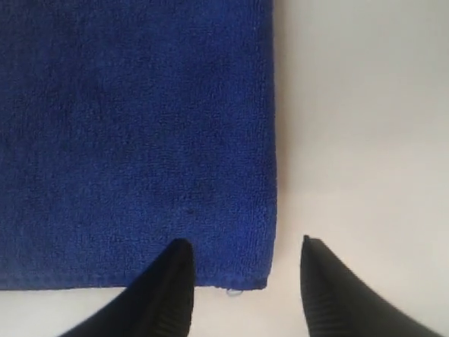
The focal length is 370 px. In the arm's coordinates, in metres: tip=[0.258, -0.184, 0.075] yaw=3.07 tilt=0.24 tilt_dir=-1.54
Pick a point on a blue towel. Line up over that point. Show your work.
Blue towel: at (137, 138)
Going straight down, the gripper lands at: (248, 222)
Error right in the image ≈ -0.051 m
Error up in the image ≈ 0.037 m
Image right, in the arm's axes = (cos(yaw), sin(yaw)) = (cos(3.07), sin(3.07)) = (-0.997, 0.072)
Image up, in the arm's axes = (-sin(yaw), cos(yaw)) = (-0.072, -0.997)
Move = error right * image right + error up * image up = -0.051 * (-0.997, 0.072) + 0.037 * (-0.072, -0.997) = (0.048, -0.041) m
Goal = tip + move = (0.258, -0.184) + (0.048, -0.041) = (0.306, -0.225) m
Length of the move = sqrt(0.048^2 + (-0.041)^2) = 0.063 m
Lined up before moving (within 0.02 m)? 0.063 >= 0.02, so no
